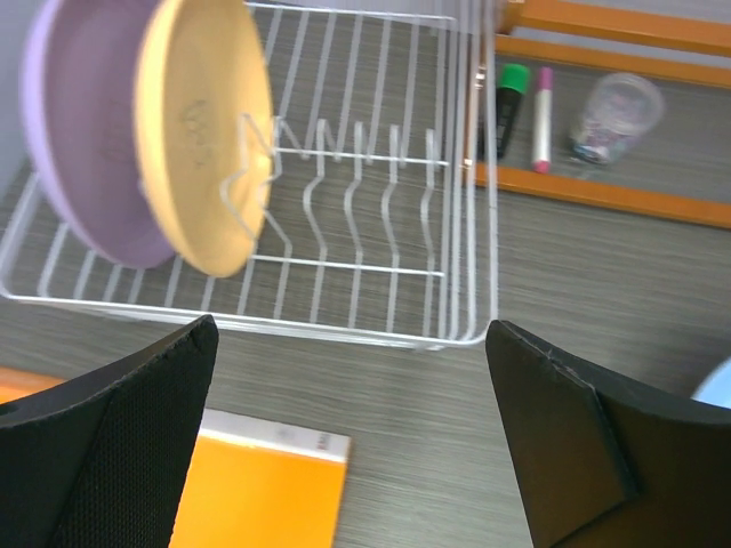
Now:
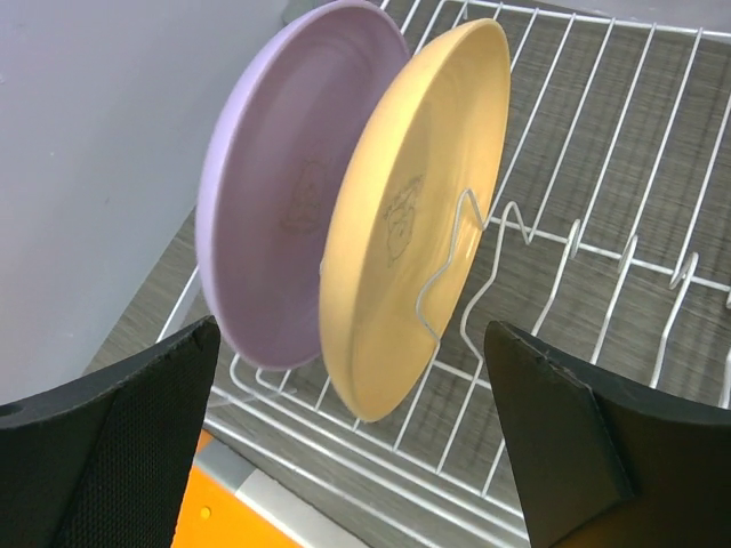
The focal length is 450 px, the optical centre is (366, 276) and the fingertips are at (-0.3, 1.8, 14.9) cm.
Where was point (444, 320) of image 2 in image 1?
[257, 220]
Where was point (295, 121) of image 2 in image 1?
[92, 67]
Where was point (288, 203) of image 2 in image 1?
[103, 136]
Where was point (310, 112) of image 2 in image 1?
[103, 62]
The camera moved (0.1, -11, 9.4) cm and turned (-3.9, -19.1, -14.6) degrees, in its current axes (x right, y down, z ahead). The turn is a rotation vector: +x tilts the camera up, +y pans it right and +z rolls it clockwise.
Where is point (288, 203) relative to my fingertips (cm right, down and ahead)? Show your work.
Match in image 1: (103, 136)
Lens distortion: small
Without the rotation = (103, 136) rotated by (3.9, 19.1, 14.6) degrees = (313, 80)
Parallax in y = 80 - 203 = -123 px
Pixels from centre = 80 - 276 = -196 px
Depth = (focal length × move down - pixels from centre × move ahead) / parallax = (450 × (-11) - (-196) × 9.4) / (-123) = (-4950 - (-1842.4)) / (-123) = -3107.6 / (-123) = 25.3 cm
Right of the camera = (x - centre x) × depth / focal length = (288 - 366) × 25.3 / 450 = -4.4 cm
Down from the camera = (y - centre y) × depth / focal length = (203 - 276) × 25.3 / 450 = -4.1 cm
From the fingertips = (right, down, depth) - fingertips = (-4.4, -4.1, 25.3) - (-0.3, 1.8, 14.9) = (-4.1, -5.9, 10.4) cm
Is that point where the fingertips would close? no
